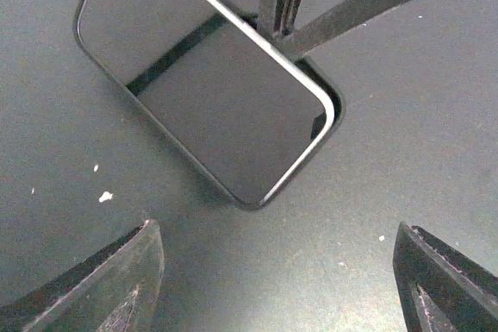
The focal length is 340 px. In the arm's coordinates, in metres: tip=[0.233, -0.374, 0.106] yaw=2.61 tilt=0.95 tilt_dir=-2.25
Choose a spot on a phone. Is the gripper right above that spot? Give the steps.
Phone: at (234, 103)
Spot straight below the gripper: (244, 272)
Gap right in the image ≈ -0.014 m
Gap up in the image ≈ 0.069 m
Image right, in the arm's axes = (cos(yaw), sin(yaw)) = (cos(2.61), sin(2.61)) = (-0.862, 0.507)
Image up, in the arm's axes = (-sin(yaw), cos(yaw)) = (-0.507, -0.862)
Move = gap right * image right + gap up * image up = -0.014 * (-0.862, 0.507) + 0.069 * (-0.507, -0.862) = (-0.023, -0.067) m
New position = tip + move = (0.233, -0.374) + (-0.023, -0.067) = (0.210, -0.441) m
Distance to move = sqrt((-0.023)^2 + (-0.067)^2) = 0.071 m
Lined up (within 0.02 m)? 0.071 >= 0.02, so no
